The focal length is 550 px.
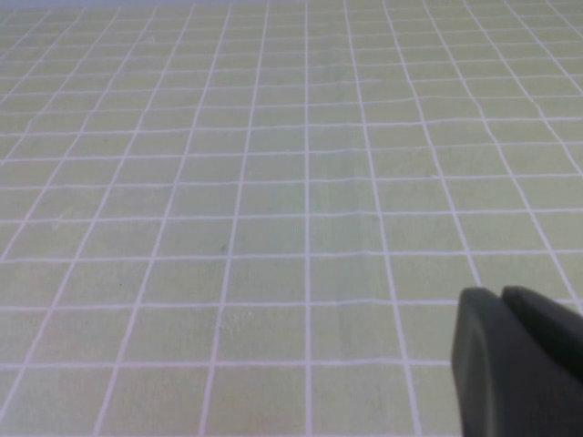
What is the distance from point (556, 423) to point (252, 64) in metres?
0.538

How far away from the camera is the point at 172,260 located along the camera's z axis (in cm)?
34.6

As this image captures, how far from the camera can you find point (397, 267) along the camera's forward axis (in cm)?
33.2

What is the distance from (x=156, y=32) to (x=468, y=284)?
1.620 ft

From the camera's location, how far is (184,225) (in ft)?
1.221

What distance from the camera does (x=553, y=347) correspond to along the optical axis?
0.093m

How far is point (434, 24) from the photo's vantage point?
627 millimetres

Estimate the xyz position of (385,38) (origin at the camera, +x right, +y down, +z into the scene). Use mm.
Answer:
(104, -208, 603)

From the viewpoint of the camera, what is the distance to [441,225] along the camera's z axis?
0.360 meters

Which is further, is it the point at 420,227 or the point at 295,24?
the point at 295,24

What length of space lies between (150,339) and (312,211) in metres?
0.140

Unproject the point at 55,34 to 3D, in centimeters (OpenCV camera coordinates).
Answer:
(-27.7, -23.2, 65.8)

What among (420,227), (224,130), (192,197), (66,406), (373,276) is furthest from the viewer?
(224,130)

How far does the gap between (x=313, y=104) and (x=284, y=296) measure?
0.234 metres

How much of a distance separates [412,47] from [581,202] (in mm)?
279

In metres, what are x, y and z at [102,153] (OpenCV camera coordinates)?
(-0.151, -0.062, 0.447)

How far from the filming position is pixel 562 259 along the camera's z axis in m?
0.331

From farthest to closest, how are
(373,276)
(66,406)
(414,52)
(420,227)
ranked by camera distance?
(414,52) > (420,227) > (373,276) > (66,406)

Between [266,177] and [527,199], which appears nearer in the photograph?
[527,199]

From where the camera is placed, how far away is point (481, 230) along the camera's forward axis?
354mm

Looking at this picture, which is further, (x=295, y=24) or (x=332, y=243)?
(x=295, y=24)

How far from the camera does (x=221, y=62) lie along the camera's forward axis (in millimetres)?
575

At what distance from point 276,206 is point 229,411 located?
159 millimetres
